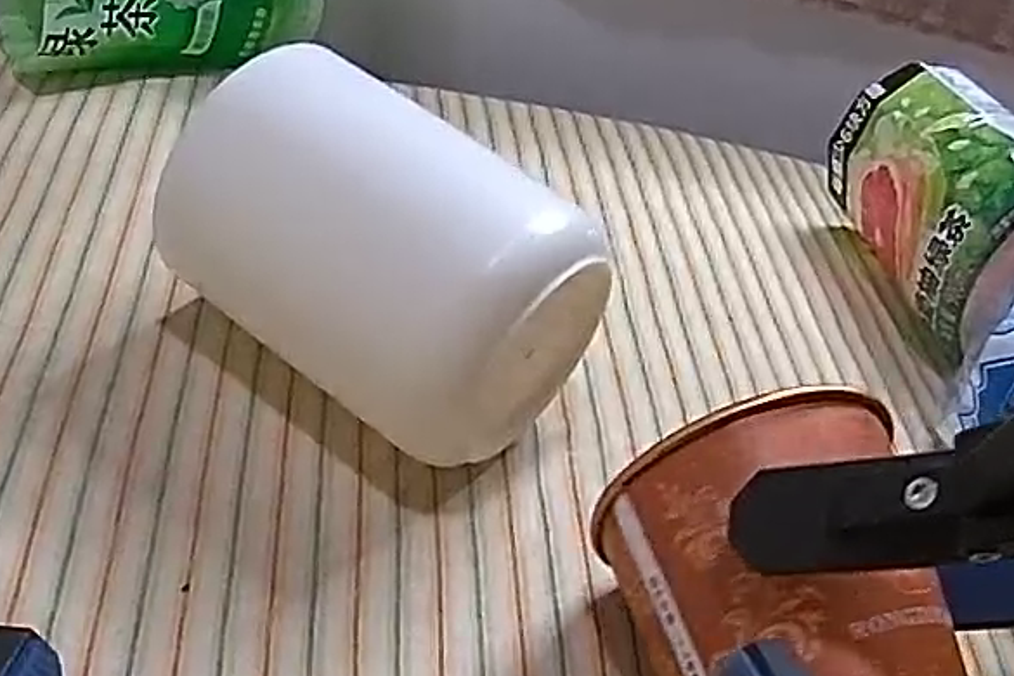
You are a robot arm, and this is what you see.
Input: Starting at the orange cup in the picture, which direction, left or right, leads horizontally to the white jar?
Output: left
Input: Keeping the orange cup visible while masking the white jar, from which side of the image should a card slide in: left or right?
Output: left
